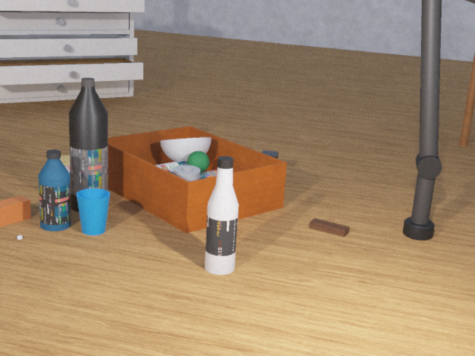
The distance between the lens and the bowl at pixel [184, 147] is 5.8 feet.
In this image, the spot at pixel [448, 173] is behind the spot at pixel [436, 76] by roughly 2.0 feet.
Of the bottle at pixel [54, 193] and the spot at pixel [110, 162], the lower depth value goes to the bottle at pixel [54, 193].
